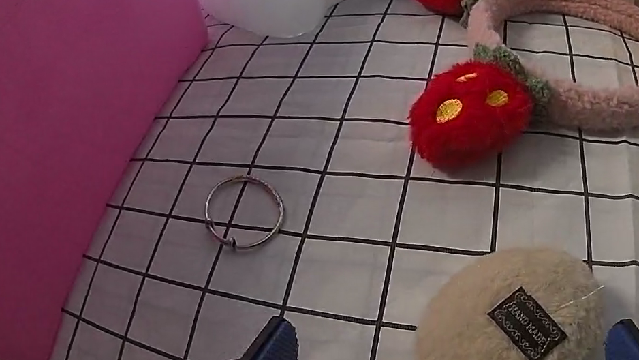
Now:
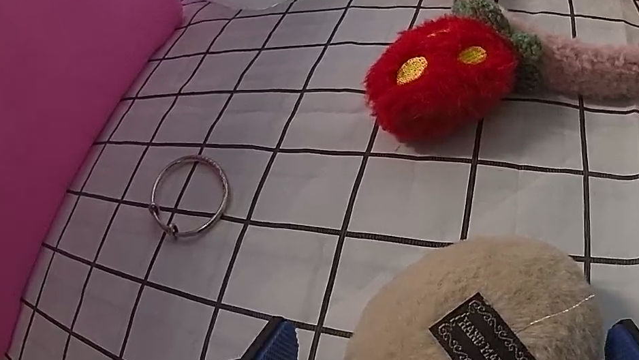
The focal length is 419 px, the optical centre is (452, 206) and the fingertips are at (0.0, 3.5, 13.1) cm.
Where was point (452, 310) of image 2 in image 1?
[503, 299]
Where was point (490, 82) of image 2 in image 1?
[513, 122]
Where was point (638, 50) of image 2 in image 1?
[629, 92]
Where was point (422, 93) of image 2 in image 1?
[459, 131]
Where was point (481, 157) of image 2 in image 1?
[503, 181]
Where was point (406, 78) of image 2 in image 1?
[444, 117]
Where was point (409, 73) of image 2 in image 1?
[447, 113]
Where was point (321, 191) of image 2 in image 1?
[370, 209]
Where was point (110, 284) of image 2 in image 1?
[167, 293]
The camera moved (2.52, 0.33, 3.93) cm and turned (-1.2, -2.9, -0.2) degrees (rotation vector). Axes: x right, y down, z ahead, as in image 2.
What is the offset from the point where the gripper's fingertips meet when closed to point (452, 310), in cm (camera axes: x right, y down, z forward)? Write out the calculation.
In image 1: (503, 299)
Lens distortion: small
Corrected for the turn = (503, 299) rotated by (1.2, 2.9, 0.2) degrees = (524, 291)
Parallax in x = 524 - 452 = 72 px
Pixels from centre = 524 - 452 = 72 px
Depth = (focal length · move right - pixels from centre · move ahead) / parallax = (419 · 2.52 - 72 · 3.93) / 72 = (1055.88 - 282.96) / 72 = 772.92 / 72 = 10.7 cm
Right of the camera = (x - centre x) · depth / focal length = (452 - 452) · 10.7 / 419 = 0.0 cm
Down from the camera = (y - centre y) · depth / focal length = (310 - 206) · 10.7 / 419 = 2.7 cm
Offset = (right, down, depth) - fingertips = (0.0, 2.7, 10.7) - (0.0, 3.5, 13.1) = (0.0, -0.8, -2.4) cm
Between the fingers? maybe
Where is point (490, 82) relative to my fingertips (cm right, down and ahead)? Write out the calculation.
In image 1: (513, 122)
Lens distortion: small
Corrected for the turn = (513, 122) rotated by (1.2, 2.9, 0.2) degrees = (535, 112)
Parallax in x = 535 - 490 = 45 px
Pixels from centre = 535 - 452 = 83 px
Depth = (focal length · move right - pixels from centre · move ahead) / parallax = (419 · 2.52 - 83 · 3.93) / 45 = (1055.88 - 326.19) / 45 = 729.69 / 45 = 16.2 cm
Right of the camera ≈ 1.5 cm
Down from the camera ≈ -5.0 cm
Offset = (right, down, depth) - fingertips = (1.5, -5.0, 16.2) - (0.0, 3.5, 13.1) = (1.5, -8.5, 3.1) cm
Between the fingers? no
